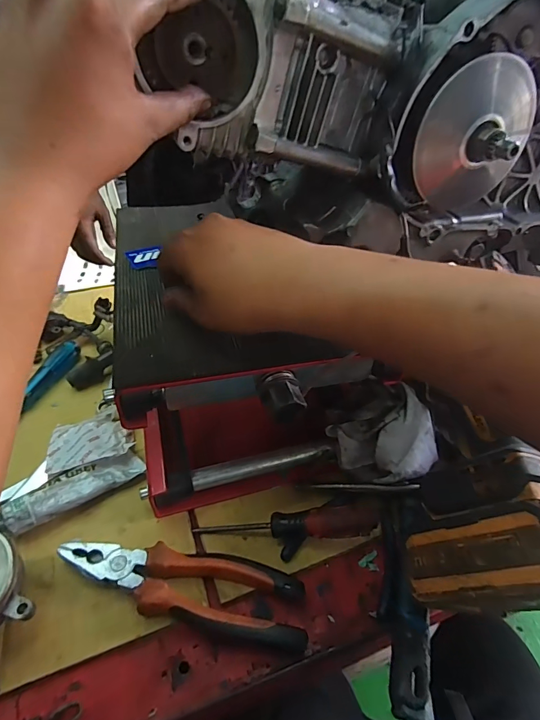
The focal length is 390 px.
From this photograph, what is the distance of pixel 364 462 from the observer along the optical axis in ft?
1.193

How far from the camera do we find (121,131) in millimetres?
218

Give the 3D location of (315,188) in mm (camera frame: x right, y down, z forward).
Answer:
(42, -160, 367)

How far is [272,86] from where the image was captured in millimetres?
268

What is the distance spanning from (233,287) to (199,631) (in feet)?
0.850

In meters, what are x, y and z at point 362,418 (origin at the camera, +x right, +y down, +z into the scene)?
(0.085, 0.055, 0.363)

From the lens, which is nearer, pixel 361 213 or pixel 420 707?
pixel 420 707

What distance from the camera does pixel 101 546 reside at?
1.054ft

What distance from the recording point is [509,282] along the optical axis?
0.641 ft

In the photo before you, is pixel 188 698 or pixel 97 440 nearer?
pixel 188 698

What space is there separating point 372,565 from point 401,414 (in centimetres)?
13.2

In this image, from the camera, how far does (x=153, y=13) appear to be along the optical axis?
20.1 centimetres

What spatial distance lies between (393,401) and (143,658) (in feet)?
0.925

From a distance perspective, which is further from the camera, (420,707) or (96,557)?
(96,557)

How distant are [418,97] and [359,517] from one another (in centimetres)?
31.5

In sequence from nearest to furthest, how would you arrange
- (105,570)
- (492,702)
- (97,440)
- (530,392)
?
(530,392) < (105,570) < (97,440) < (492,702)

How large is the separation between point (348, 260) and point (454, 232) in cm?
19.2

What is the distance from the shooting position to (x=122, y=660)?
28.4cm

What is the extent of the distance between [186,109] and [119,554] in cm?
33.2

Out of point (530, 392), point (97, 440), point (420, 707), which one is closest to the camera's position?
point (530, 392)

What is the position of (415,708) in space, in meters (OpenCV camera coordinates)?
(0.092, 0.220, 0.248)

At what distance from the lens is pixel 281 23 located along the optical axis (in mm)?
248

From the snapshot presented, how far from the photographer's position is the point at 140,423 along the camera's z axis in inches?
11.17
